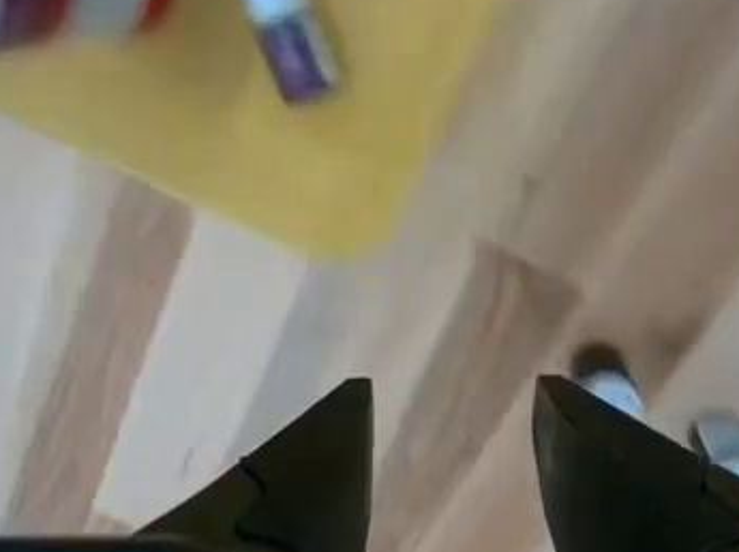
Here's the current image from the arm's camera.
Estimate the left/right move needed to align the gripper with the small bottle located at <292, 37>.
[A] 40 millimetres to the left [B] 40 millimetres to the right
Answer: A
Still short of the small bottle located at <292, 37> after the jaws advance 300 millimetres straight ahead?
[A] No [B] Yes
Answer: A
